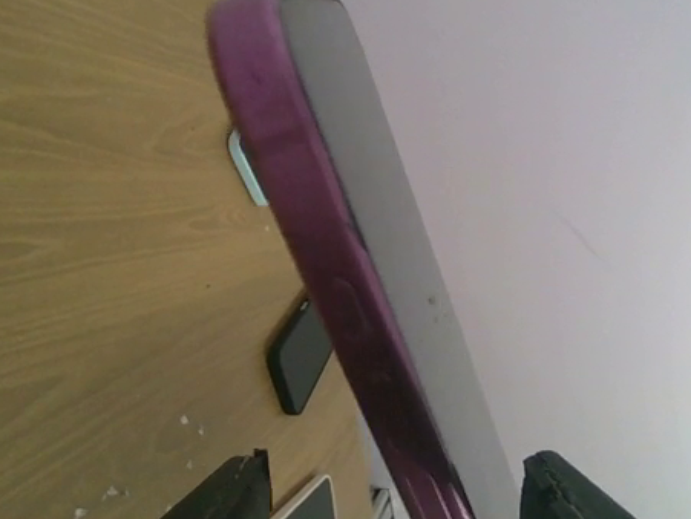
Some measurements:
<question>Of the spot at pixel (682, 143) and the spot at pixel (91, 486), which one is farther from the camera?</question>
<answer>The spot at pixel (682, 143)</answer>
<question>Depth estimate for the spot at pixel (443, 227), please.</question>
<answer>75.7 centimetres</answer>
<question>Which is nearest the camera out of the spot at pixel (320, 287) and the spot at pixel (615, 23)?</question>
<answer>The spot at pixel (320, 287)</answer>
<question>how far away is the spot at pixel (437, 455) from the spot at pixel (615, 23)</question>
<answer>73.2 centimetres</answer>
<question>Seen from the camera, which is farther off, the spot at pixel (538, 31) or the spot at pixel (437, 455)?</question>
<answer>The spot at pixel (538, 31)</answer>
